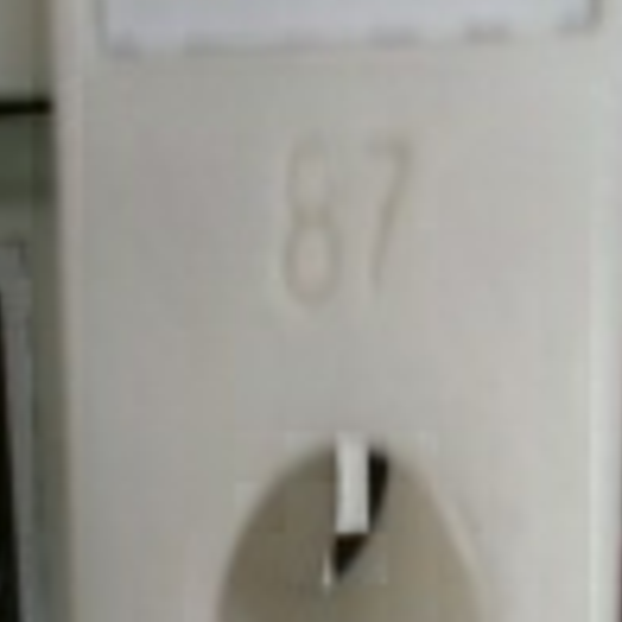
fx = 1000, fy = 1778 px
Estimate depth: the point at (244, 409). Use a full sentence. The point at (244, 409) has a depth from the camera of 5.9 cm.
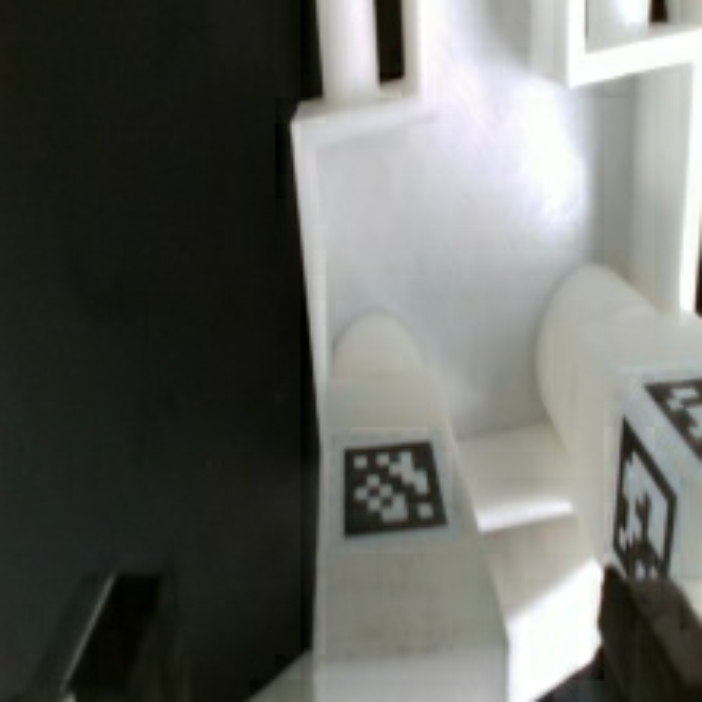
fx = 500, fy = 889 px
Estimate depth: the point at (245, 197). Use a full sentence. The point at (245, 197) has a depth from the camera of 15.2 cm.
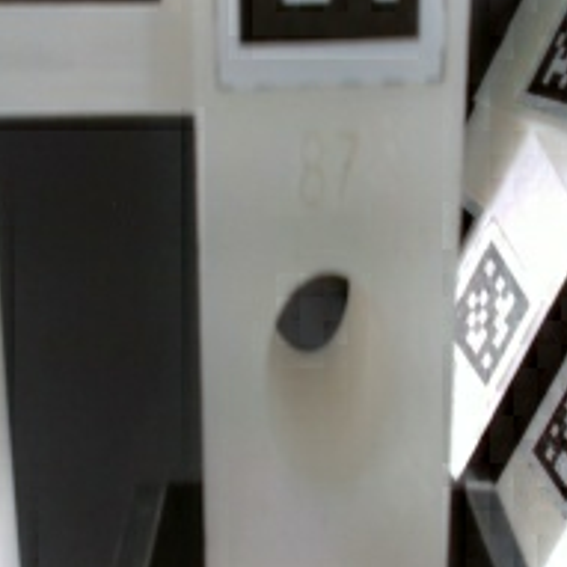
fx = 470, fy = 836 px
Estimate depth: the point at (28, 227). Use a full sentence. The point at (28, 227) has a depth from the camera of 16.2 cm.
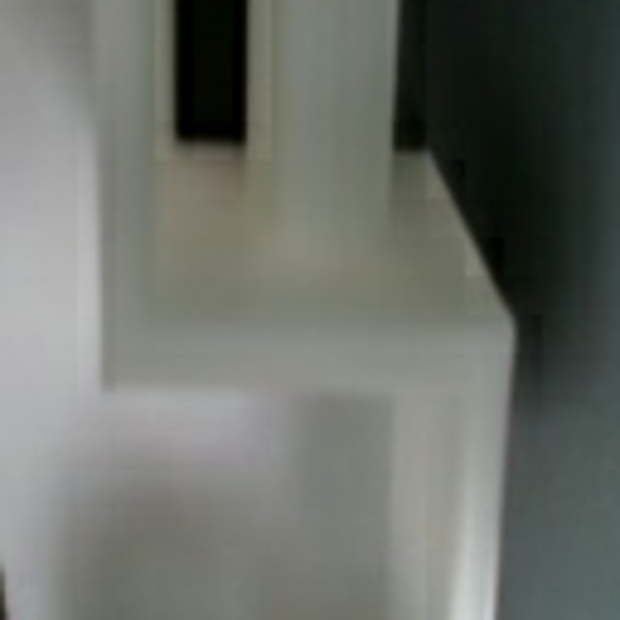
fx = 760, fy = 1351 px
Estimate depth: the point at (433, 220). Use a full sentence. The point at (433, 220) has a depth from the camera of 8.1 cm.
